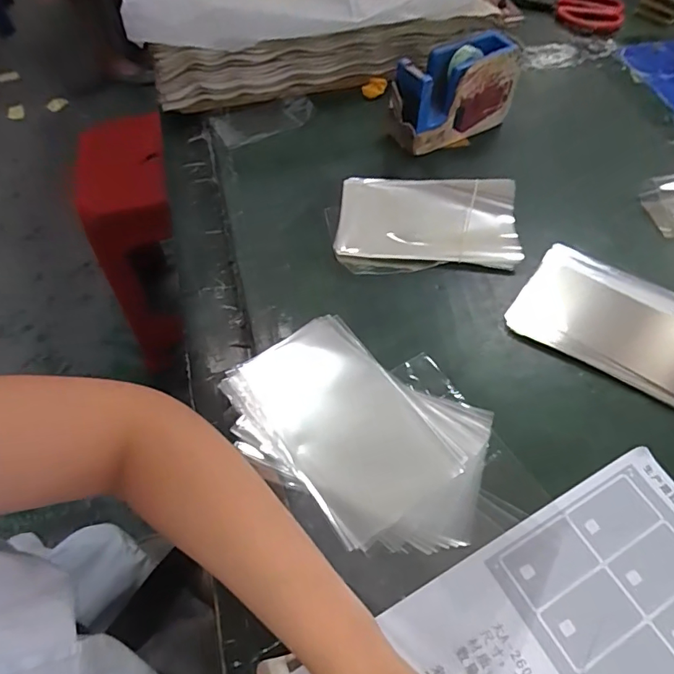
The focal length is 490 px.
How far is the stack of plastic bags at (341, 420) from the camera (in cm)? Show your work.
Endpoints: (221, 381), (471, 540)
True span ≈ 22.3 cm
Span in the image = sqrt((471 - 221)^2 + (540 - 381)^2) = 296 px
Depth = focal length * true span / span in the image = 490 * 22.3 / 296 = 36.9 cm
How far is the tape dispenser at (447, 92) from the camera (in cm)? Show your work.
Endpoints: (389, 115), (520, 71)
True span ≈ 14.7 cm
Span in the image = sqrt((520 - 389)^2 + (115 - 71)^2) = 138 px
Depth = focal length * true span / span in the image = 490 * 14.7 / 138 = 52.2 cm
